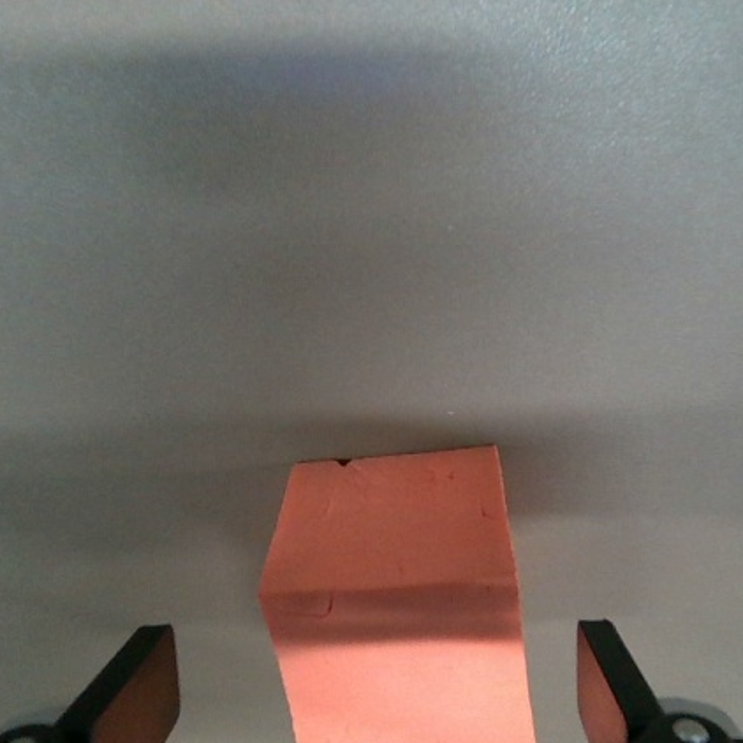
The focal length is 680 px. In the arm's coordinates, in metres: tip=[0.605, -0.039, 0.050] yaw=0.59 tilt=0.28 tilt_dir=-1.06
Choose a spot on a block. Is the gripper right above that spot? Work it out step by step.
Block: at (400, 652)
Where the gripper would land: (378, 636)
Gap right in the image: about 0.006 m
Gap up in the image: about 0.001 m
Image right, in the arm's axes = (cos(yaw), sin(yaw)) = (cos(0.59), sin(0.59)) = (0.831, 0.556)
Image up, in the arm's axes = (-sin(yaw), cos(yaw)) = (-0.556, 0.831)
Move = gap right * image right + gap up * image up = 0.006 * (0.831, 0.556) + 0.001 * (-0.556, 0.831) = (0.004, 0.004) m
New position = tip + move = (0.605, -0.039) + (0.004, 0.004) = (0.609, -0.035) m
Length of the move = sqrt(0.004^2 + 0.004^2) = 0.006 m
Lined up (within 0.02 m)? 0.006 < 0.02, so yes
